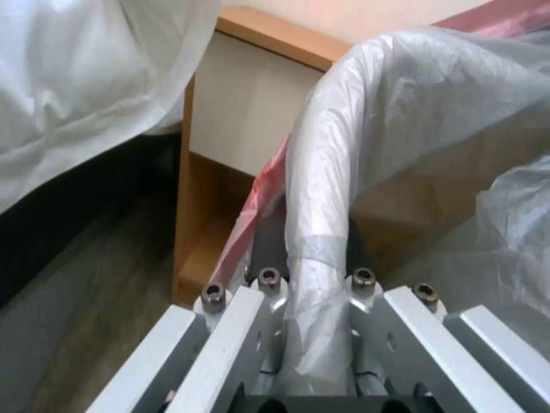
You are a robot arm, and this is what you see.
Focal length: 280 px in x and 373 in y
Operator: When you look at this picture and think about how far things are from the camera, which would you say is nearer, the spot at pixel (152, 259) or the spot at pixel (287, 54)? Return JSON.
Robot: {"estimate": "spot at pixel (287, 54)"}
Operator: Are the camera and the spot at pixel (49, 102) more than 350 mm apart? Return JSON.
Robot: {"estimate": false}
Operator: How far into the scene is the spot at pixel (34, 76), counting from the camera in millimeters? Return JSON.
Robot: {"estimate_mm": 193}
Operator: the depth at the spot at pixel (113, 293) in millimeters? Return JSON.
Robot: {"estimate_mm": 576}
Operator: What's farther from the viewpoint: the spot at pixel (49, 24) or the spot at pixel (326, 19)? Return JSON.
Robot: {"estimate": "spot at pixel (326, 19)"}
